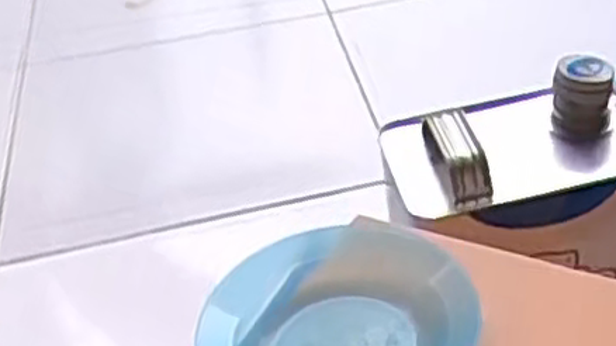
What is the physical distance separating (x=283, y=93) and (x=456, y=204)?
2.875ft

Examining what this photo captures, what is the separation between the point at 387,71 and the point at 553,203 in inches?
32.09

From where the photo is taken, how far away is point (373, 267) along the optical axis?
48.1 cm

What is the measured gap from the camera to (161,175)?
1.57 meters

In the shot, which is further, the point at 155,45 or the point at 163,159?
the point at 163,159

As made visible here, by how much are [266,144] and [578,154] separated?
37.66 inches

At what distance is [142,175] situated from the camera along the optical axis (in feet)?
5.12

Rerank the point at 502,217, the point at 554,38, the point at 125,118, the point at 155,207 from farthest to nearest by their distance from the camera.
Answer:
the point at 155,207, the point at 125,118, the point at 554,38, the point at 502,217

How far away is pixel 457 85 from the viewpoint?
1.39 meters

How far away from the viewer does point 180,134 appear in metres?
1.49

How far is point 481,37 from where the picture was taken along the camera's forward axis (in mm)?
1297

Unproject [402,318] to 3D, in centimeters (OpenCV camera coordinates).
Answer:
(4.6, 7.1, 45.7)

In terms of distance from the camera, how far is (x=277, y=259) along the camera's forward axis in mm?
489

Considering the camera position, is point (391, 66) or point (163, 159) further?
point (163, 159)

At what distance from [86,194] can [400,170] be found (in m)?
0.61

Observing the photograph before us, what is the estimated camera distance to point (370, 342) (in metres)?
0.45

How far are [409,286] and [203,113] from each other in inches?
40.17

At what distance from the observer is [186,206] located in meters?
1.63

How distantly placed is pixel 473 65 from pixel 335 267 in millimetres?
909

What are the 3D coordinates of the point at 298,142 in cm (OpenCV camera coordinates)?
(-1.3, -4.8, 150.1)

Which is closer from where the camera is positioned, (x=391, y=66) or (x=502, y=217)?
(x=502, y=217)

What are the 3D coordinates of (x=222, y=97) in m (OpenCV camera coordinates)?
(-0.124, -0.112, 1.422)

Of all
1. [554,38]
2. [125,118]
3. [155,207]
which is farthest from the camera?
[155,207]
